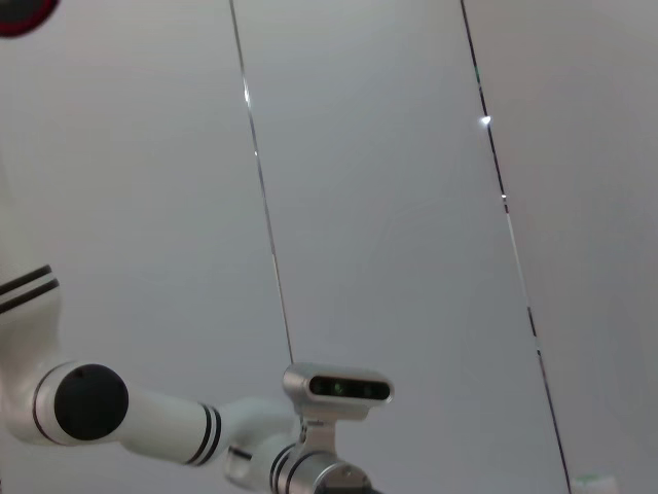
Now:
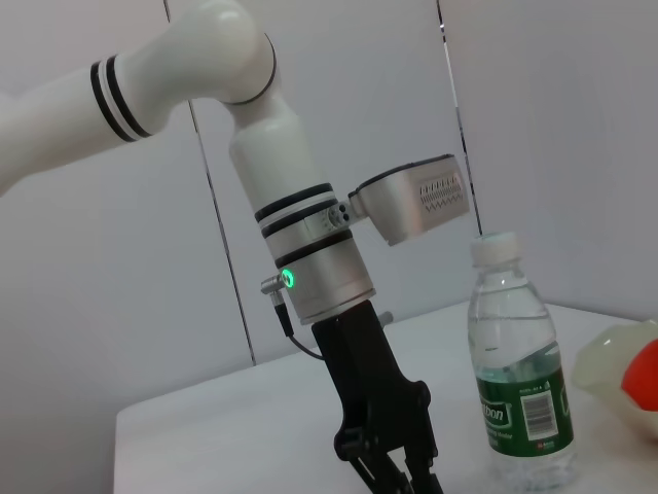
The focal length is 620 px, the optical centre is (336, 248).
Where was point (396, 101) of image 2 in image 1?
[469, 304]
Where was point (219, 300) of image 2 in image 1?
out of view
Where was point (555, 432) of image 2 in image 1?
out of view
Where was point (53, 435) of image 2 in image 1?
out of view
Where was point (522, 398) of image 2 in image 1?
out of view
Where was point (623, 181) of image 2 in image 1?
out of view
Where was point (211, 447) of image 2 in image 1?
out of view
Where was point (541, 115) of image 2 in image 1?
[615, 329]
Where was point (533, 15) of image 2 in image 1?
[601, 239]
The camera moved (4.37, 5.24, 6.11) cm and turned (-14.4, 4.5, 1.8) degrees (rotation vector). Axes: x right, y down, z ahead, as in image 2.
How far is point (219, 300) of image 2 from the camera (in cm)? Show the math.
Match in image 1: out of view, so can't triangulate
Estimated depth ≈ 89.4 cm
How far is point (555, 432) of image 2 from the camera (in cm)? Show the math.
Match in image 1: out of view, so can't triangulate
Estimated depth ≈ 42.0 cm
